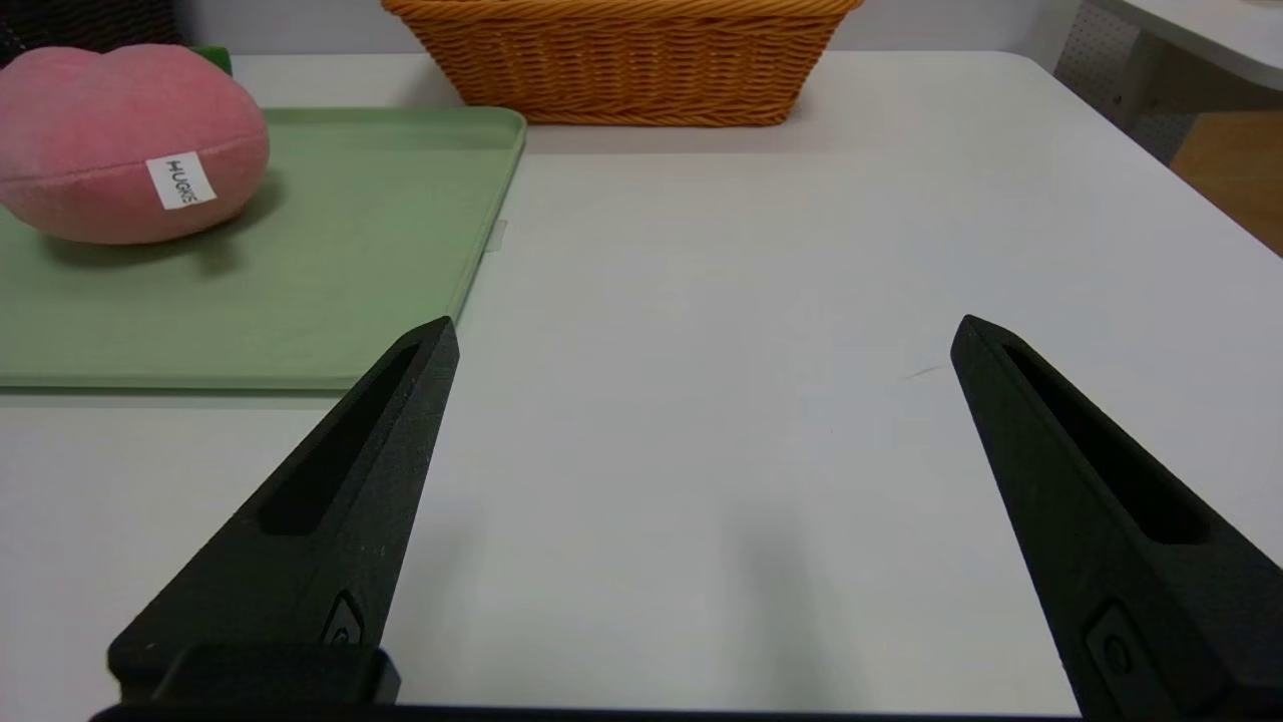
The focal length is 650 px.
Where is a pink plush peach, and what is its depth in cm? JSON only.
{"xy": [131, 123], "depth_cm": 28.8}
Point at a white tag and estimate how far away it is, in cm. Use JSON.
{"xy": [175, 171], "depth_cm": 29.2}
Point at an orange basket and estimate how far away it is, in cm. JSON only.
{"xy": [576, 61], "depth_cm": 41.0}
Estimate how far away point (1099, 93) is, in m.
0.85
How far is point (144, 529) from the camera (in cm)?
21.5
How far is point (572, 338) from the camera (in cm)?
28.5
